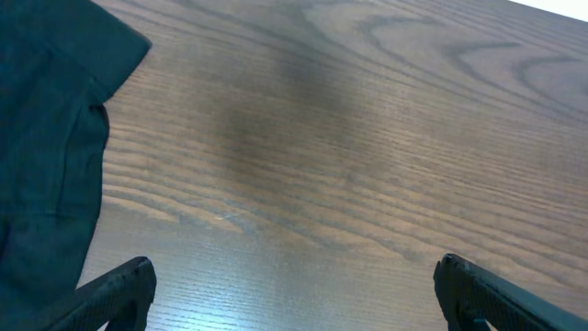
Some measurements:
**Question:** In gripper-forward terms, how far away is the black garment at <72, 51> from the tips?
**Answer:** The black garment at <72, 51>: 240 mm.

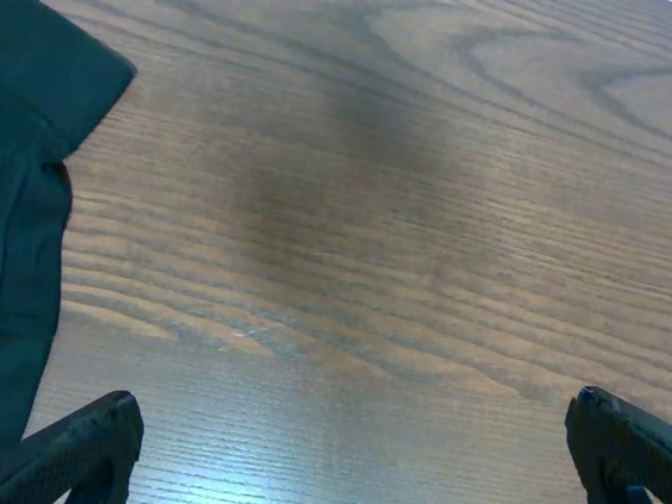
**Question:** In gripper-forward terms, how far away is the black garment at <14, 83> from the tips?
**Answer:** The black garment at <14, 83>: 240 mm.

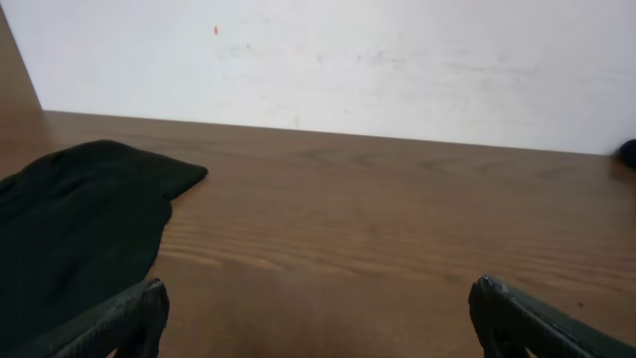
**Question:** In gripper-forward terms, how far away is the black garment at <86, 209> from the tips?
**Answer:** The black garment at <86, 209>: 241 mm.

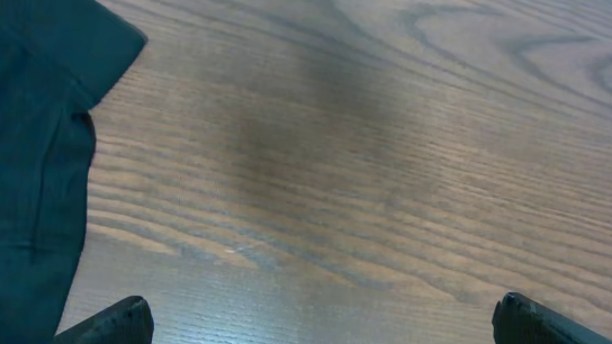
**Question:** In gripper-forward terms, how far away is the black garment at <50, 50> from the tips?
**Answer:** The black garment at <50, 50>: 239 mm.

